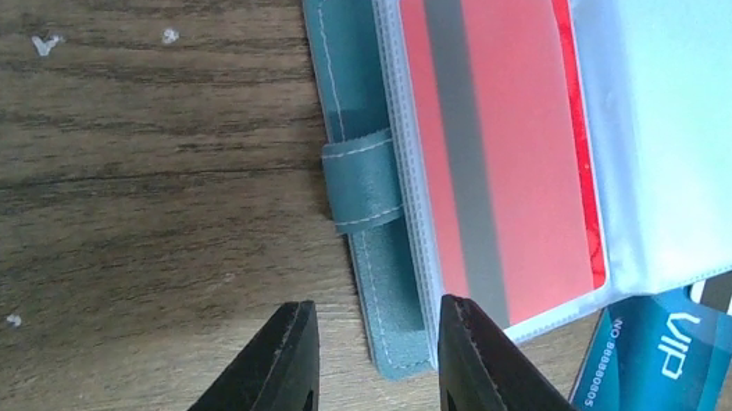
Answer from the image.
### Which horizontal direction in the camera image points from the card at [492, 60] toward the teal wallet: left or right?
Left

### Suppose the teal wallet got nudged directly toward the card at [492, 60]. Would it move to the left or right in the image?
Right

